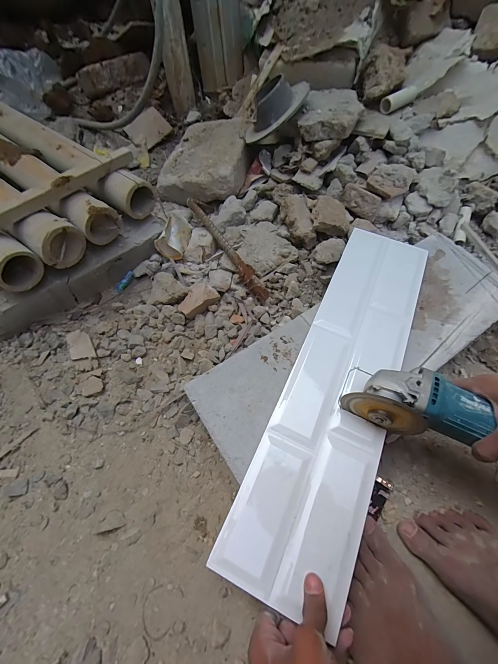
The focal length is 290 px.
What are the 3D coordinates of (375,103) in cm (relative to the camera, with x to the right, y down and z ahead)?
(30.0, -54.5, 67.8)

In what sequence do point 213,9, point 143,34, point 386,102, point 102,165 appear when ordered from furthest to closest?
point 143,34 → point 213,9 → point 386,102 → point 102,165

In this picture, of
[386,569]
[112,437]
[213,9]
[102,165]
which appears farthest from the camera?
[213,9]

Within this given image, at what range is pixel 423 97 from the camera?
0.685 meters

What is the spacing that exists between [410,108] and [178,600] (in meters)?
1.003

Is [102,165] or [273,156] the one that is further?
[273,156]

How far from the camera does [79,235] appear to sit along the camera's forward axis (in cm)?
50.2

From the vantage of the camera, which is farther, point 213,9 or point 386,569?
point 213,9

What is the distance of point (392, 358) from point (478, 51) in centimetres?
80.0

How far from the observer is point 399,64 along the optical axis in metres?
0.677

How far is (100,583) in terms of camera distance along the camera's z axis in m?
0.346

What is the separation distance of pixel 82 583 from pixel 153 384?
0.264 metres

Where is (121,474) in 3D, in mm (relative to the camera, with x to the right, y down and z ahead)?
(-189, 211, 422)

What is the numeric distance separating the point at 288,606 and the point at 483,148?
92.6cm

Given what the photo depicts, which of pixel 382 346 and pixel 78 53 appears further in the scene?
pixel 78 53

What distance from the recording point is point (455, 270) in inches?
21.73

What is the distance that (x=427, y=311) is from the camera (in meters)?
0.503

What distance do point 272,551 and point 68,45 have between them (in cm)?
139.9

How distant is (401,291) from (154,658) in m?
0.610

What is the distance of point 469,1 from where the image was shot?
692 mm

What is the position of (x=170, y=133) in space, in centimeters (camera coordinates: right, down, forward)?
(-23.4, -59.0, 84.7)

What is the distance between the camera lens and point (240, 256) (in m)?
0.586

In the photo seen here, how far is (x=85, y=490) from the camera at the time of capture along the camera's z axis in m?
0.408
